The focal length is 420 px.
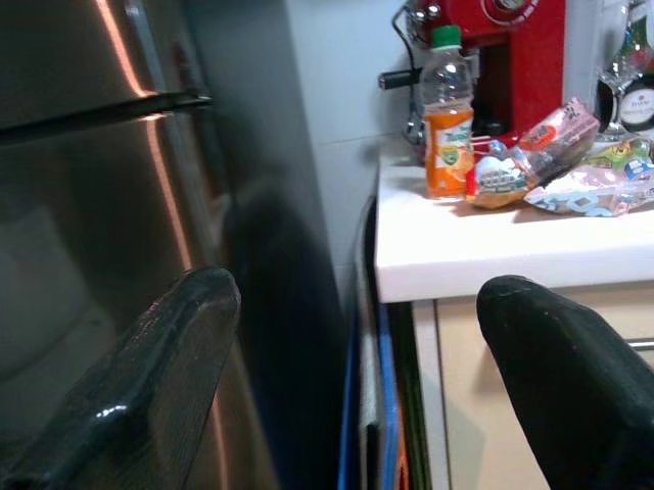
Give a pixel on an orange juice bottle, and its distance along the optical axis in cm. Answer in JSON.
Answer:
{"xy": [449, 143], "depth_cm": 45.7}

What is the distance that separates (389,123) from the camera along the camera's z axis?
0.85 meters

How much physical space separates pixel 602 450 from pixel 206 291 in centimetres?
7.2

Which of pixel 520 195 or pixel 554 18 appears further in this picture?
pixel 554 18

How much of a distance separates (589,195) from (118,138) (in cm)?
37.3

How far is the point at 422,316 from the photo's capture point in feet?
1.17

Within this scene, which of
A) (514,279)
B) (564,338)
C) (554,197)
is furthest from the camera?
(554,197)

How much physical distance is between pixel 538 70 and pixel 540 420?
630 mm

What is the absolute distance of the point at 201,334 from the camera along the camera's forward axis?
78 millimetres

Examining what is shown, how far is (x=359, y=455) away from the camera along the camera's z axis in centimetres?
30.6

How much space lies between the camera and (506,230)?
0.36 meters

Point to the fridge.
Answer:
(103, 204)

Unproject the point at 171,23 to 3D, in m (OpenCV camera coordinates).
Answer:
(-0.117, -0.166, 0.302)

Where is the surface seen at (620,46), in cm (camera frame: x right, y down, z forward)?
(47.5, -33.3, 67.4)

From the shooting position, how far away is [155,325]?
0.07 meters

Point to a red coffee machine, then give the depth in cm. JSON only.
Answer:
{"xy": [511, 52], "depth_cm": 58.1}

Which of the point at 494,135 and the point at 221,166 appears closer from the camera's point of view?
the point at 221,166

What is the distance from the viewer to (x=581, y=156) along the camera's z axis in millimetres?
364

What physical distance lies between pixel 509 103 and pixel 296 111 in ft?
1.20

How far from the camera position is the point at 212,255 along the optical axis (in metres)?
0.32
